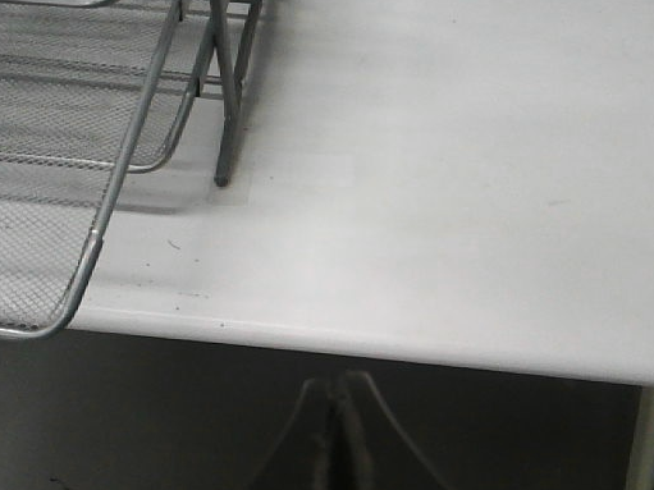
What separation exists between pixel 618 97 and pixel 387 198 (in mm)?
212

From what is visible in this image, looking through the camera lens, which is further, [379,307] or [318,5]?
[318,5]

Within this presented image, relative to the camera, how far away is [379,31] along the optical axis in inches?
21.55

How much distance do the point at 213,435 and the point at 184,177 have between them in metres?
0.709

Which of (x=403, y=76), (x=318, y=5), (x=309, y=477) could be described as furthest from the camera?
(x=318, y=5)

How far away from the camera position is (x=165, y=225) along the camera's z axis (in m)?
0.441

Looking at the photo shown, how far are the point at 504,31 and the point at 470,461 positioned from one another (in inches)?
26.75

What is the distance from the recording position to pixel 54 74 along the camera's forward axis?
0.511 meters

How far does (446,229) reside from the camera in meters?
0.438

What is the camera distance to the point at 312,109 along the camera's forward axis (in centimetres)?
49.9

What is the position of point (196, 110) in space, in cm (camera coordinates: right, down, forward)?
(-10.2, -10.5, 49.8)

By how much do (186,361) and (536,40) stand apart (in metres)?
0.782

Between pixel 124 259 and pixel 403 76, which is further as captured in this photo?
pixel 403 76

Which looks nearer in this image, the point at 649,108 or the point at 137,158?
the point at 137,158

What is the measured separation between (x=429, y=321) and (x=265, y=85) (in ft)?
0.789

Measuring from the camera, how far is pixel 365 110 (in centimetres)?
49.8

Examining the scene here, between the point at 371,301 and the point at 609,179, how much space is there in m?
0.202

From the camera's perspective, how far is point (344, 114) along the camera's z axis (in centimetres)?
49.7

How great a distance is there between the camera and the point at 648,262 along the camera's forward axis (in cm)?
42.2

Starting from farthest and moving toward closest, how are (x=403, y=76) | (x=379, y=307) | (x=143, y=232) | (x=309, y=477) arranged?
(x=403, y=76)
(x=143, y=232)
(x=379, y=307)
(x=309, y=477)

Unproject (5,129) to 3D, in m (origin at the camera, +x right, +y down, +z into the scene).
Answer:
(-0.242, -0.087, 0.482)

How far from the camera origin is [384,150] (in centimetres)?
47.6

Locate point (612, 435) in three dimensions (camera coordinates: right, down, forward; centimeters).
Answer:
(44.3, 29.6, 97.9)
